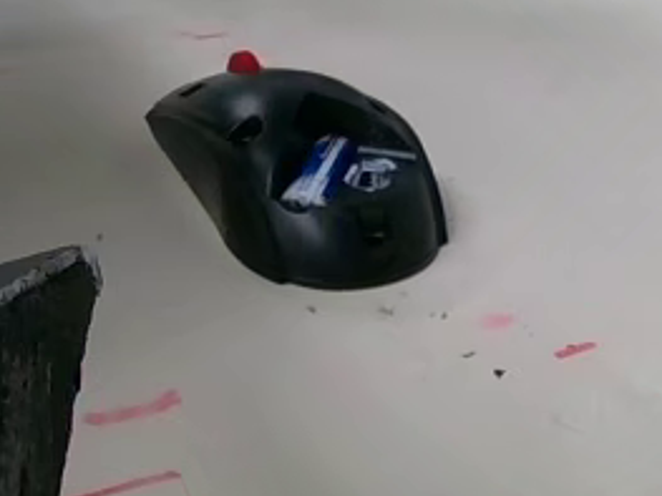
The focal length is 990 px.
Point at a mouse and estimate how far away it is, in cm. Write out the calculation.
Position in the image: (310, 177)
Endpoints: (220, 232), (395, 114)
Apparent span = sqrt((395 - 220)**2 + (232 - 114)**2) = 211 px
True span ~ 5.9 cm
Depth = focal length * true span / apparent span = 990 * 5.9 / 211 = 27.7 cm
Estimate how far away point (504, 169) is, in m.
0.303
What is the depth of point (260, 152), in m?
0.264
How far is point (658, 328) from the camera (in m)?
0.232
